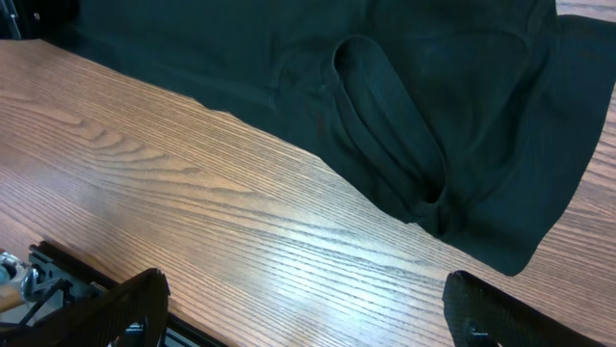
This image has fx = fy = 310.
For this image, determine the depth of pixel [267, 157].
Approx. 0.320 m.
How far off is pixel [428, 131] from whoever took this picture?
Approx. 0.263 m.
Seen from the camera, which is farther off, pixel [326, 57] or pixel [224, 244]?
Pixel [224, 244].
